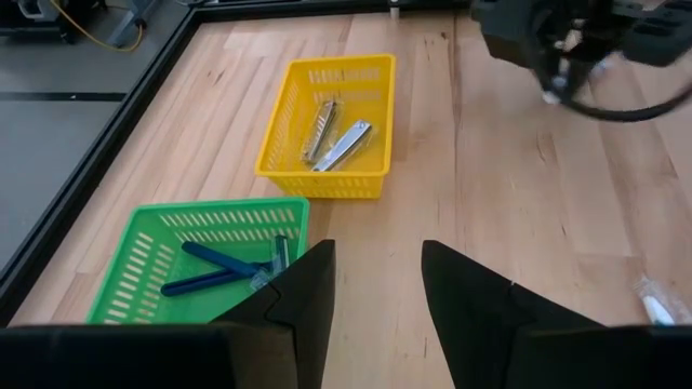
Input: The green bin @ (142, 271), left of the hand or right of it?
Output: left
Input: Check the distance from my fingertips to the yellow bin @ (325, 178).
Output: 18.4 cm
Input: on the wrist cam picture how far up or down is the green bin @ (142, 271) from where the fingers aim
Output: down: 9.9 cm
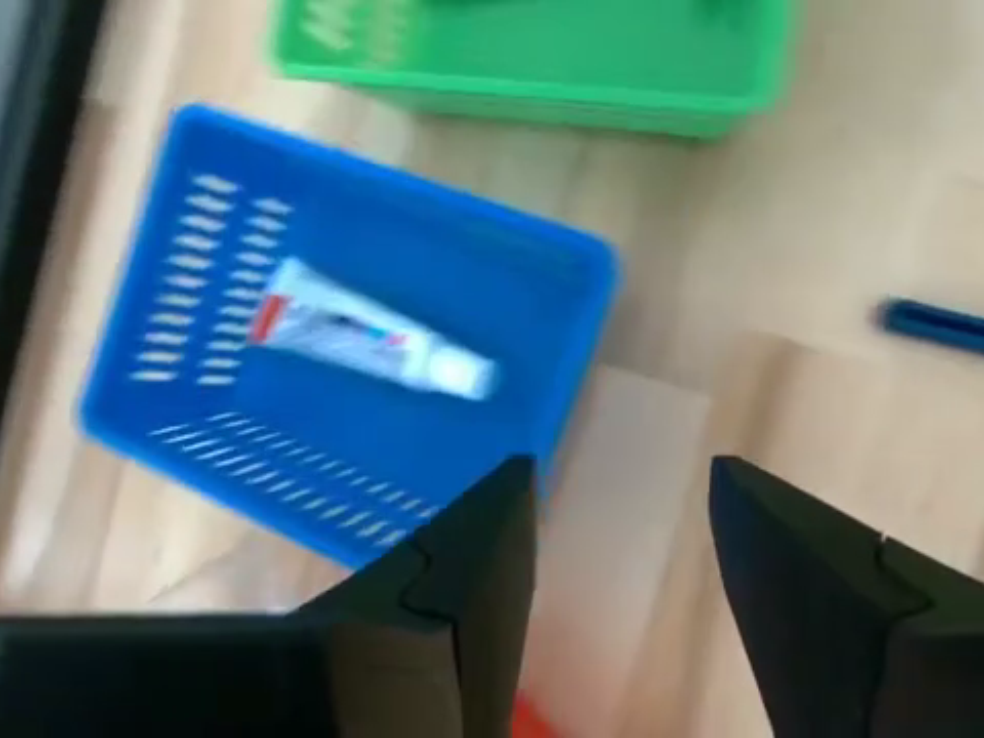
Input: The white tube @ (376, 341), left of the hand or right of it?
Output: left
